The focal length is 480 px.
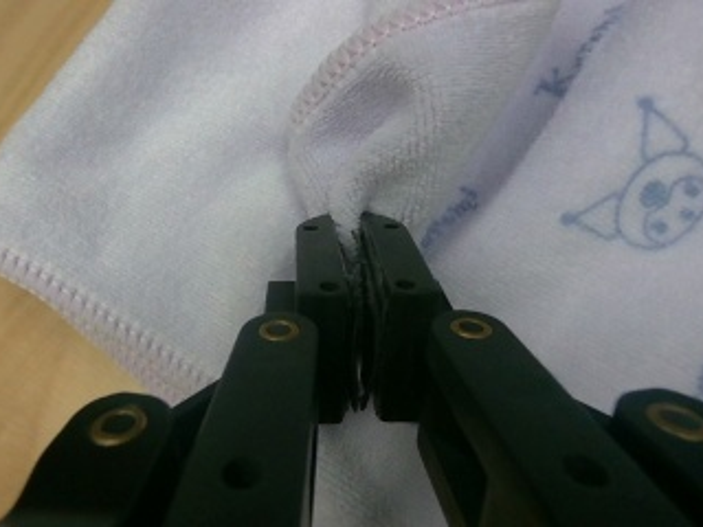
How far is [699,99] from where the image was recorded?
120mm

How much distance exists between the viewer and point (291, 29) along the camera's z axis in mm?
146

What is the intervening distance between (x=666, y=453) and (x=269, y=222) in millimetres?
93

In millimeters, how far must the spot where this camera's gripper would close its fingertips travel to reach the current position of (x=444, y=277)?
21

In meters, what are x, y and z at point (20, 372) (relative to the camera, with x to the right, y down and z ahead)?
(-0.090, 0.030, 0.122)

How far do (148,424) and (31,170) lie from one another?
0.102 meters

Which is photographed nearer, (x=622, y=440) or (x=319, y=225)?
(x=622, y=440)

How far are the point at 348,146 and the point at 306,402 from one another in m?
0.080

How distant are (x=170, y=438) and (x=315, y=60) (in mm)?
117

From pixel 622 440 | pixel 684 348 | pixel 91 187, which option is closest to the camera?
pixel 622 440

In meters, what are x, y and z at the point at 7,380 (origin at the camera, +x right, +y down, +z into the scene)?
(-0.094, 0.032, 0.122)

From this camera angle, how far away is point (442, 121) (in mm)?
114

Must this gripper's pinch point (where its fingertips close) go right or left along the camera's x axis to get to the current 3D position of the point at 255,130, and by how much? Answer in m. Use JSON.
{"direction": "left", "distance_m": 0.029}

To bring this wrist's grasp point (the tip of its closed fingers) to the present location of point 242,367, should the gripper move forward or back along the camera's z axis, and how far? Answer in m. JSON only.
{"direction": "back", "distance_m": 0.045}

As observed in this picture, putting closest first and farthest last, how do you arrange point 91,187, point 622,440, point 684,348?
point 622,440, point 684,348, point 91,187

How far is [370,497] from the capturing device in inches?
3.78

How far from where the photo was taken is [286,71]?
142 millimetres

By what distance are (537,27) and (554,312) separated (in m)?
0.066

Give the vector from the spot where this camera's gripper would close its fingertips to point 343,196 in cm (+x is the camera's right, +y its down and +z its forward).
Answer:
(-0.3, -1.8, 0.4)

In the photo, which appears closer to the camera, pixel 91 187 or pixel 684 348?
pixel 684 348

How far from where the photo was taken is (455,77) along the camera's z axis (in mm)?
114

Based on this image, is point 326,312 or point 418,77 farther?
point 418,77

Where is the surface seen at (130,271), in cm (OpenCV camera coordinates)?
(-5.7, 0.2, 11.8)

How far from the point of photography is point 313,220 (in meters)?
0.112

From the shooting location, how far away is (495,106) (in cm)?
11.7

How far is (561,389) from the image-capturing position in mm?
64
